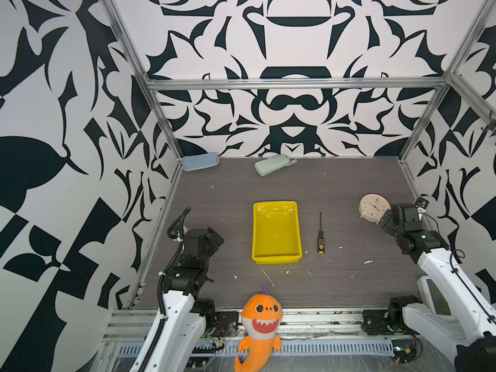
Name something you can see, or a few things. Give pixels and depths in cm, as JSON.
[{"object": "black yellow screwdriver", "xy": [321, 241], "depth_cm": 91.3}, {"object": "yellow plastic bin", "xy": [276, 239], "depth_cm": 93.8}, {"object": "mint green rectangular case", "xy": [263, 168], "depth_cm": 116.4}, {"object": "orange shark plush toy", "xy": [262, 314], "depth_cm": 69.6}, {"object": "blue-grey rectangular case", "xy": [194, 162], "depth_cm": 119.0}]
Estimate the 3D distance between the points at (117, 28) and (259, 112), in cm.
56.9
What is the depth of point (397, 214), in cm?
64.3
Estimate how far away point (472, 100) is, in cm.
79.7
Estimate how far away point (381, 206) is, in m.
1.013
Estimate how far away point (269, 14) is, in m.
0.785
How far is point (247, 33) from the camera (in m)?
0.824
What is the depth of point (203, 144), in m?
1.210
